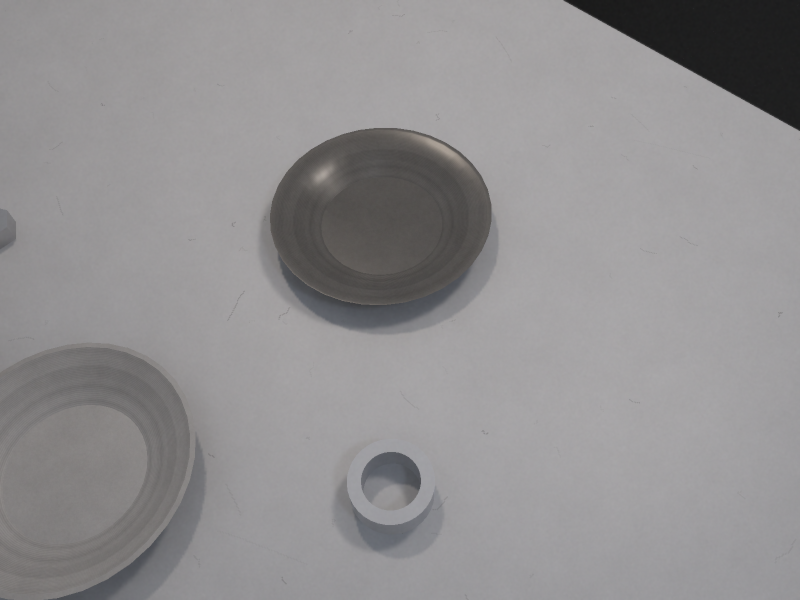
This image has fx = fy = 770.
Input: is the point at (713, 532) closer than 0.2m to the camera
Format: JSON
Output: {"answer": false}
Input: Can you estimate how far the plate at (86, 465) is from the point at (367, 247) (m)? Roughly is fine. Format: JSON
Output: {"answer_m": 0.21}
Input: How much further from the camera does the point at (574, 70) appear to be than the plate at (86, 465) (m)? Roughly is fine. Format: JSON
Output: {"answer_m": 0.16}
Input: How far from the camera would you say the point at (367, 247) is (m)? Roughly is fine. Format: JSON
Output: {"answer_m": 0.51}
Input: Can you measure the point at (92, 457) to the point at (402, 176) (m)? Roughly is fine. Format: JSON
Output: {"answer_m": 0.27}
